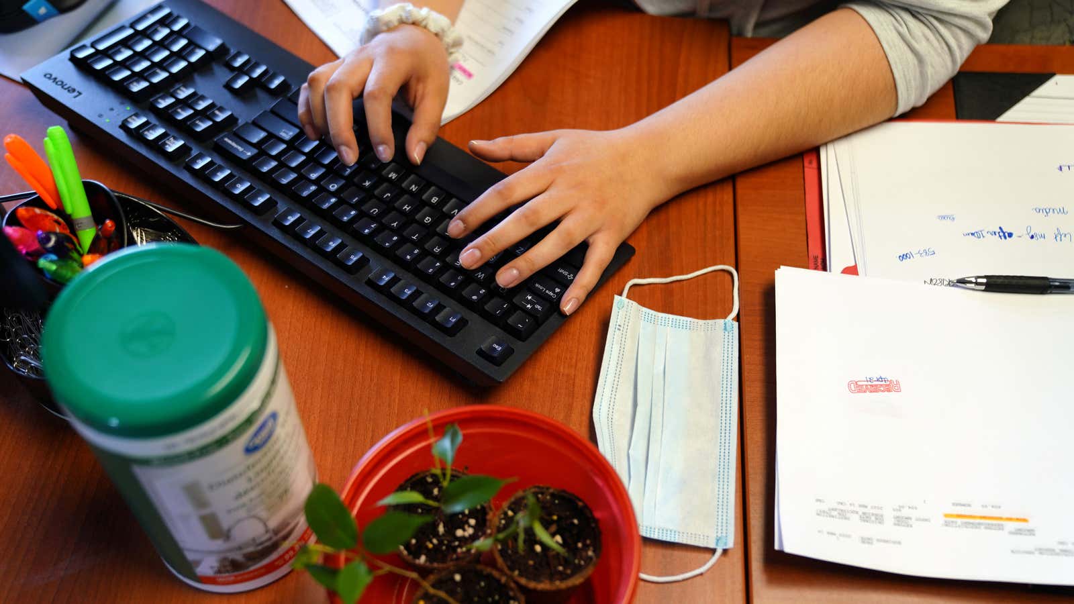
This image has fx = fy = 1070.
> To grasp the blue surgical face mask, what opening width is needed?
93 millimeters
> Tell me the width of the green highlighter in the real world.
16 millimeters
> Ignore everything else; how wide is the green plastic lid?
104 millimeters
> Jaw opening for the disinfectant wipe canister?
97 millimeters
> Length of the blue surgical face mask?
200 millimeters
> dist the green plastic lid at 153,339 to the blue surgical face mask at 672,418?
351 millimeters
